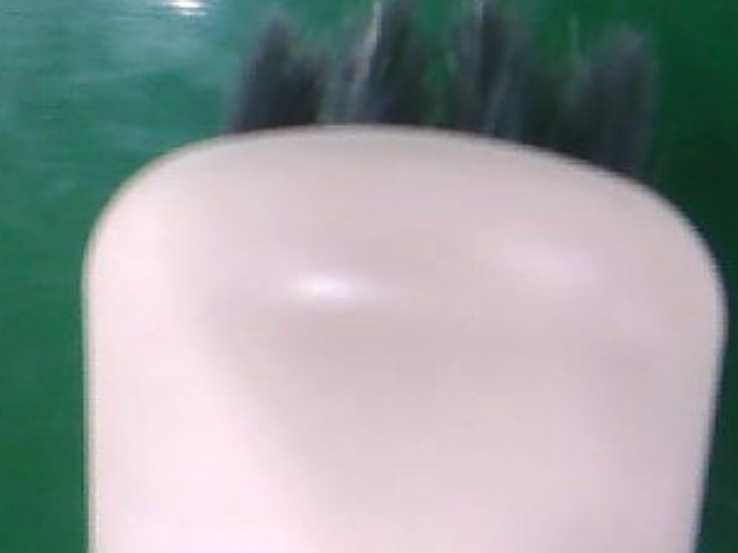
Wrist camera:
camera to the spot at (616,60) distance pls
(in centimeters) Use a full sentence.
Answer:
In camera coordinates, the spot at (616,60) has a depth of 17.0 centimeters.
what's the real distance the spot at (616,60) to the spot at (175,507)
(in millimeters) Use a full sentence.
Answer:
The distance separating the spot at (616,60) and the spot at (175,507) is roughly 109 millimeters.
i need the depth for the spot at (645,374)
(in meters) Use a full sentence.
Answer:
From the viewpoint of this photo, the spot at (645,374) is 0.083 meters away.
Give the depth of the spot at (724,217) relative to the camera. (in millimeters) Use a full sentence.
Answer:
Looking through the camera, the spot at (724,217) is about 173 millimeters away.
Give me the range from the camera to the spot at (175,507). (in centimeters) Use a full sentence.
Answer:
From where the picture was taken, the spot at (175,507) is about 8.2 centimeters away.
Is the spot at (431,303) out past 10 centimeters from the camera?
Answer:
no
